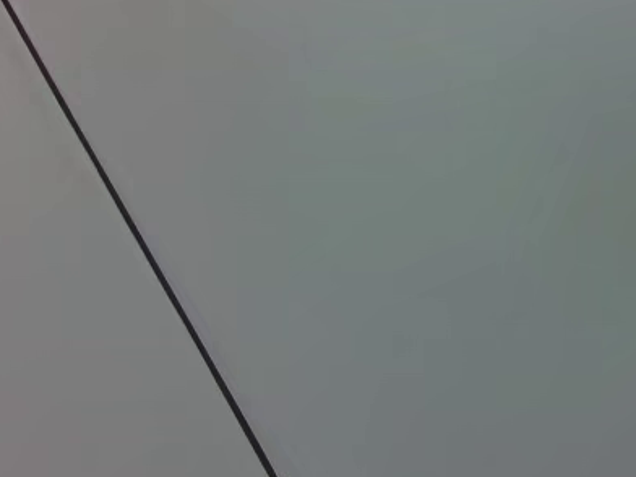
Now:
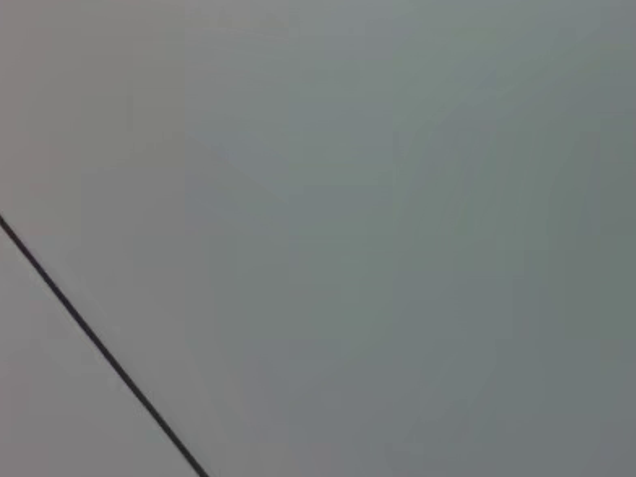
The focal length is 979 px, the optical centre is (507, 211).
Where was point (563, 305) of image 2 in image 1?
[592, 289]
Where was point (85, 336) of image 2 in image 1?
[131, 235]
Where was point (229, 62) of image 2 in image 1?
out of view
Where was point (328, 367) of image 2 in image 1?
[357, 307]
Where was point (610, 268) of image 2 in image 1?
out of view
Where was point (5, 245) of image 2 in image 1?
[68, 134]
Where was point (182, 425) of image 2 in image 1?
[211, 337]
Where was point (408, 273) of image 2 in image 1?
[447, 231]
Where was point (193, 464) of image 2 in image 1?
[216, 376]
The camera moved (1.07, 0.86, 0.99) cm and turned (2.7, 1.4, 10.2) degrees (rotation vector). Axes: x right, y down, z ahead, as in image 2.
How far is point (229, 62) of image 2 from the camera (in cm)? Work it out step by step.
Same point in image 1: out of view, so can't triangulate
Depth by eye ≈ 55.0 cm
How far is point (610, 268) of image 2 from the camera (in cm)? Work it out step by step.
Same point in image 1: out of view, so can't triangulate
Depth by eye ≈ 47.1 cm
